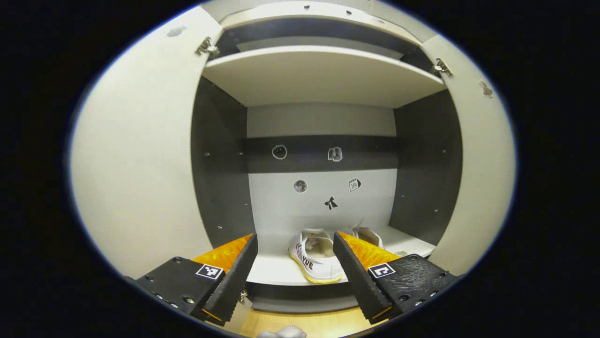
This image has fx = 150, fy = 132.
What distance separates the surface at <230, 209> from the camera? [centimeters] approx. 30.2 cm
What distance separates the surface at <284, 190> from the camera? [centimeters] approx. 43.3 cm
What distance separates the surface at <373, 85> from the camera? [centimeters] approx. 26.8 cm
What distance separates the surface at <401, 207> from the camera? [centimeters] approx. 37.8 cm
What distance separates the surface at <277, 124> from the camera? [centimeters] approx. 41.3 cm
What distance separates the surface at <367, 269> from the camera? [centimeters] approx. 7.3 cm
